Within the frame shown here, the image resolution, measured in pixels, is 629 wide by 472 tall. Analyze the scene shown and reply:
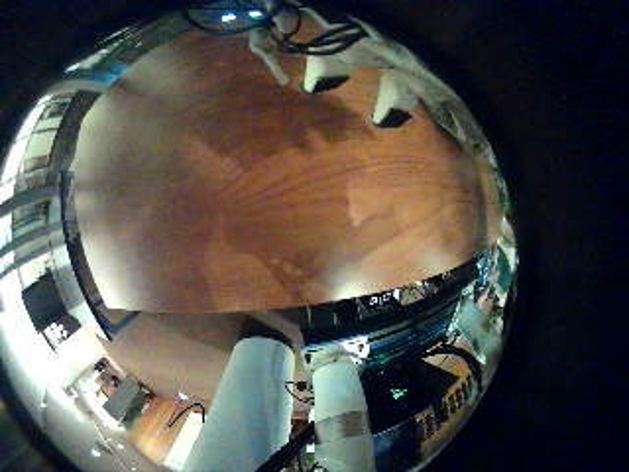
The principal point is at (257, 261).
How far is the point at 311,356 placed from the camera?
0.24 m

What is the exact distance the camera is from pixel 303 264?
0.14 meters

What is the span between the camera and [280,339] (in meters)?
1.11

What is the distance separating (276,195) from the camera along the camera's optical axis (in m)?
0.13

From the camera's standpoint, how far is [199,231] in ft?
0.50

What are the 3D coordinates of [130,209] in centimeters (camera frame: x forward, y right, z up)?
(16.2, -17.8, 7.5)

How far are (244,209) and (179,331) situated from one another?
5.278ft

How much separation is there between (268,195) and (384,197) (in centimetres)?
11.6

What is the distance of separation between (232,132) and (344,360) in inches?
15.12

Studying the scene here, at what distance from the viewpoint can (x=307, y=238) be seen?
0.14m

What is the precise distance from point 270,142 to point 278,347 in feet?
3.71

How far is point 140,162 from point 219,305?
22.1cm

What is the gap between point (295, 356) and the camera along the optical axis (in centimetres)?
116.9

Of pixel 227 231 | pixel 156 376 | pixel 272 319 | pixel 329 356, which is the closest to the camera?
pixel 227 231

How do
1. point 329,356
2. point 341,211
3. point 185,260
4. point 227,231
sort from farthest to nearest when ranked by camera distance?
point 329,356, point 185,260, point 227,231, point 341,211

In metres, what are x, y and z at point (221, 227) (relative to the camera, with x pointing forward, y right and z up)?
(0.148, -0.036, 0.036)

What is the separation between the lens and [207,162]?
0.13 metres

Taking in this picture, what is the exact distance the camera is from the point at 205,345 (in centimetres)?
131.6

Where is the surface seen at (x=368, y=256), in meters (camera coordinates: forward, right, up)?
(0.129, 0.117, 0.005)

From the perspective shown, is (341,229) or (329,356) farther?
(329,356)

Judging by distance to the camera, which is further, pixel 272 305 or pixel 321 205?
pixel 272 305

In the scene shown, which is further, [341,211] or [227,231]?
[227,231]

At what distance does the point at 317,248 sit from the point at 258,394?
0.88m
